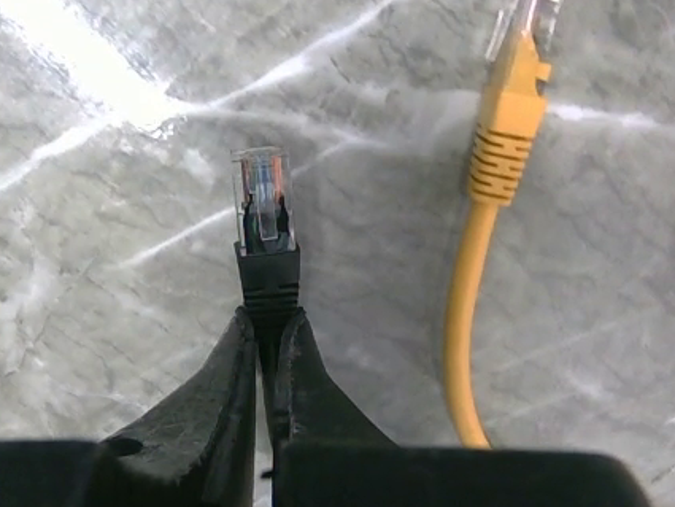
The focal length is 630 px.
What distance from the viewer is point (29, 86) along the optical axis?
0.409ft

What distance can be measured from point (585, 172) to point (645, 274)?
0.03 metres

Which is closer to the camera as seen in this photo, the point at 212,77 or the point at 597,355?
the point at 212,77

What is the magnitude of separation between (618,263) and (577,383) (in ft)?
0.11

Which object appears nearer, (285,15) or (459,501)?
(459,501)

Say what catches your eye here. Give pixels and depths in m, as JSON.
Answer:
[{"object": "loose yellow plug", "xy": [520, 53], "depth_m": 0.117}]

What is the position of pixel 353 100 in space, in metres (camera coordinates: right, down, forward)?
(0.003, -0.032, 0.130)

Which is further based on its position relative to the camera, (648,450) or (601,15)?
(648,450)

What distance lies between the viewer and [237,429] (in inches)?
3.19

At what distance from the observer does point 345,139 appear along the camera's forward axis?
133 mm

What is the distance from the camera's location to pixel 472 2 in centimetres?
12.4

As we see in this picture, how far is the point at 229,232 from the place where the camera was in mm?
140

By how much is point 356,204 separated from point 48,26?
0.07 metres

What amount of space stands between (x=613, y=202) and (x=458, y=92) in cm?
4.4

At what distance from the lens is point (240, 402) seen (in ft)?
0.31

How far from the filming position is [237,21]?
12.2cm

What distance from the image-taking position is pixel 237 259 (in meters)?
0.13

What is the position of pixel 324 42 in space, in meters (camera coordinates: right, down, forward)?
(-0.003, -0.042, 0.125)
